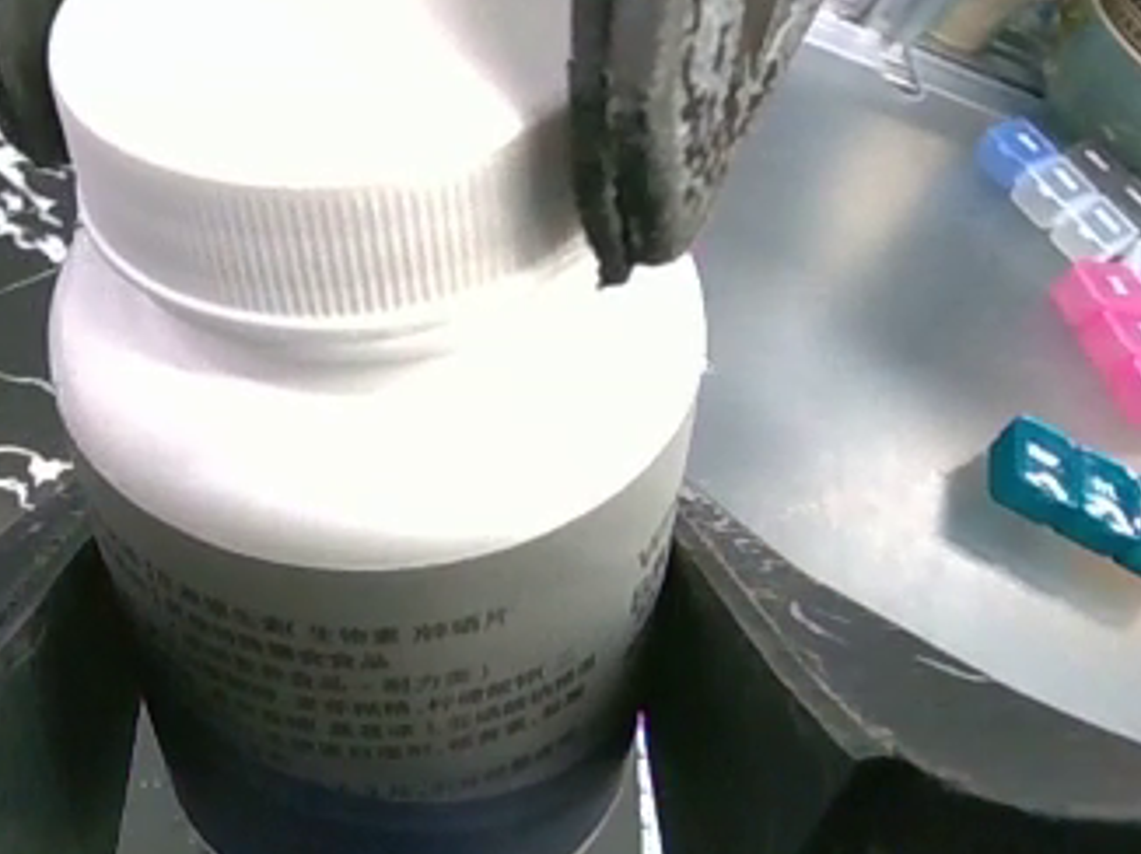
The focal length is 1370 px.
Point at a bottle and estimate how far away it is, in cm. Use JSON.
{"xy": [379, 435], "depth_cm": 9.1}
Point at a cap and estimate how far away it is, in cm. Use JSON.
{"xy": [309, 75], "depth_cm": 8.5}
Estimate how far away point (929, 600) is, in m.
0.509
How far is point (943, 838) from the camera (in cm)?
6.4
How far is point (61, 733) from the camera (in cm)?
10.8
